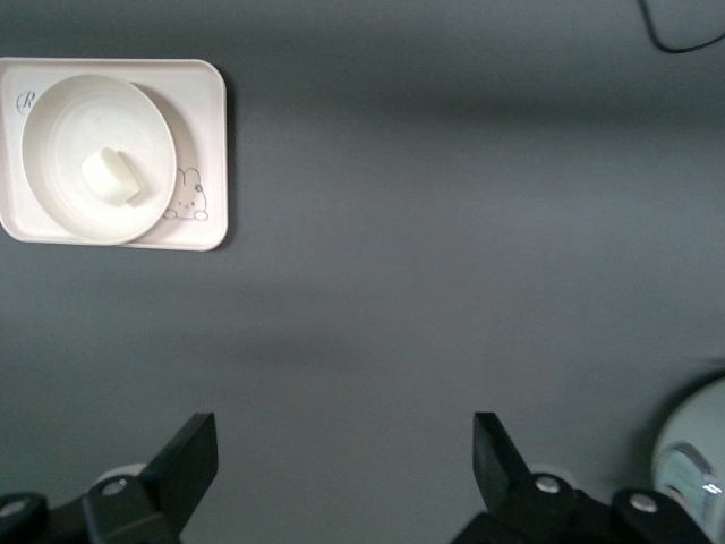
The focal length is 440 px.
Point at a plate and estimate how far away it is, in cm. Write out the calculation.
Position in the image: (86, 113)
Edges: (99, 75), (99, 243)
Size in pixels = 243 - 75 = 168 px
Real size ~ 20.3 cm
Distance = focal length * real size / size in pixels = 440 * 20.3 / 168 = 53.2 cm
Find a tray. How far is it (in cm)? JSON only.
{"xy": [187, 90], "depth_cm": 51.6}
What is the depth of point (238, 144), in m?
0.523
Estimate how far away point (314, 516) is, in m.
0.599
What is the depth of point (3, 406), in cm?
61.9
